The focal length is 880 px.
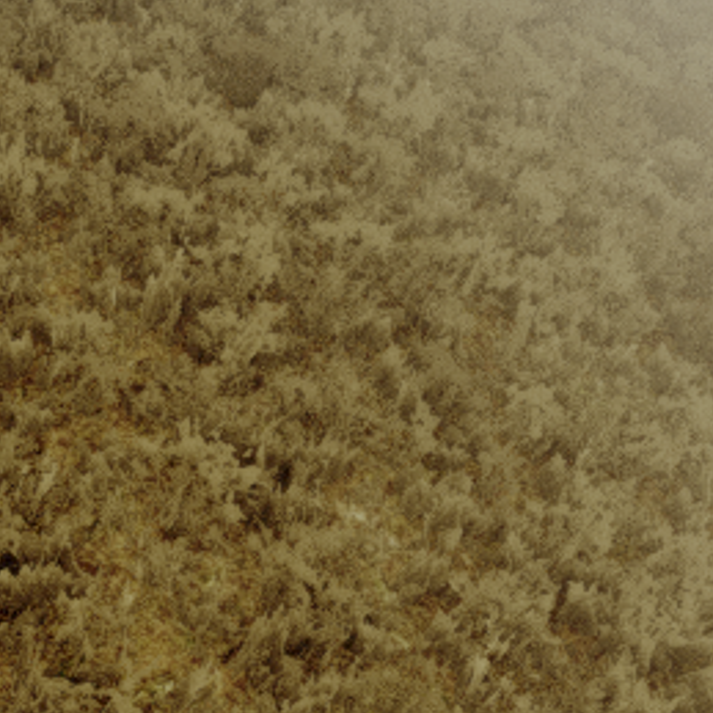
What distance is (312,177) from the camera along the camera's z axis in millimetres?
7147

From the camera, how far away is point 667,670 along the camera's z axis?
16.5 ft

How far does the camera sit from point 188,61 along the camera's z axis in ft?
24.6

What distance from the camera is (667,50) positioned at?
472 inches

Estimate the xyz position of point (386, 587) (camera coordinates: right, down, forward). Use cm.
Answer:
(19, 129, 500)

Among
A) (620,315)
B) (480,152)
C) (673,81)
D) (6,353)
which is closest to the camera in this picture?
(6,353)

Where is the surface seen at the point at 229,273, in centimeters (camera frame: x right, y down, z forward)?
(-80, -55, 583)

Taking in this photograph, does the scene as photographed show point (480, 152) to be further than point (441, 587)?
Yes

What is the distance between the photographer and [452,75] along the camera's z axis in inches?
339

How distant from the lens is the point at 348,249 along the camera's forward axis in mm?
6285

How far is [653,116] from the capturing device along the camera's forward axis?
10.3 m

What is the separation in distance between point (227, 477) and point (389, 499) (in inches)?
42.0

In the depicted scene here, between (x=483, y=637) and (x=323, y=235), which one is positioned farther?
(x=323, y=235)

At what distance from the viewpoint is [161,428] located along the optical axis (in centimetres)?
527

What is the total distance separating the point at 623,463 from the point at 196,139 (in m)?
3.81

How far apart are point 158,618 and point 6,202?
291 cm

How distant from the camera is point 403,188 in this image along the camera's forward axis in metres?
7.46

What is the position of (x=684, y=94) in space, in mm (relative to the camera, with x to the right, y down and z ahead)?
(3899, -3109, 10040)

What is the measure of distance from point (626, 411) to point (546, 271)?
145 cm

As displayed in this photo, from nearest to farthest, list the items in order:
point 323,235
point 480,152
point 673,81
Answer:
point 323,235 < point 480,152 < point 673,81

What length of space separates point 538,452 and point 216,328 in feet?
7.45

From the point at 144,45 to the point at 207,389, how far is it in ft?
12.7

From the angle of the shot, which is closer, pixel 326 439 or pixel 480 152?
pixel 326 439
